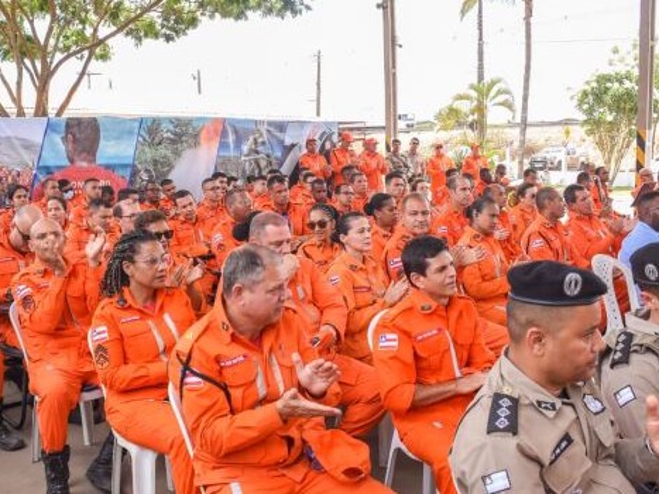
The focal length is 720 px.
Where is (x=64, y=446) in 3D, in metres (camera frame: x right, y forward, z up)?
(-1.44, 3.88, -1.08)

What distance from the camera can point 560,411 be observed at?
2.04 m

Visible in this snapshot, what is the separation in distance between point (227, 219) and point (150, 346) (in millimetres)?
4027

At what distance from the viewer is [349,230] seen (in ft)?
16.6

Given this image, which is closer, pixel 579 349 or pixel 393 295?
pixel 579 349

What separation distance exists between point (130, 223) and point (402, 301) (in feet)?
10.8

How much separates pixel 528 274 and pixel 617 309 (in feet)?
10.7

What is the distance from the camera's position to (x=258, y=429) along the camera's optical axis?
2549 mm

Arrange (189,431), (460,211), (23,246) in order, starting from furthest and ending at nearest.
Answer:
(460,211) → (23,246) → (189,431)

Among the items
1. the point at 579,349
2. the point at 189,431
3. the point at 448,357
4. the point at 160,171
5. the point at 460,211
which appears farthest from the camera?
the point at 160,171

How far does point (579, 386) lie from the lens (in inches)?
86.9

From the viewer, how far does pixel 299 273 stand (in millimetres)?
4676

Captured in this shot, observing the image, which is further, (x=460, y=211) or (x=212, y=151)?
(x=212, y=151)

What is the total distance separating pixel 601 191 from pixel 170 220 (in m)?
6.87

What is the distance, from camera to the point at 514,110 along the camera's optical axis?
917 inches

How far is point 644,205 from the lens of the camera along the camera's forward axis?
569cm

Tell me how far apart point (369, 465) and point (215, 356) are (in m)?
0.76

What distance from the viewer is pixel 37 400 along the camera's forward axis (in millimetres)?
3969

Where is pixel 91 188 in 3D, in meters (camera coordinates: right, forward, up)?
(-3.01, 9.03, 0.74)

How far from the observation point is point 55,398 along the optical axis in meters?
3.89

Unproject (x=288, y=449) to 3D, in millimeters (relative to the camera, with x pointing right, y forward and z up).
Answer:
(-160, 2813, -790)

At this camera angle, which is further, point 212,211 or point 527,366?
point 212,211

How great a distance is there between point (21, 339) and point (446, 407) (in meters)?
2.61
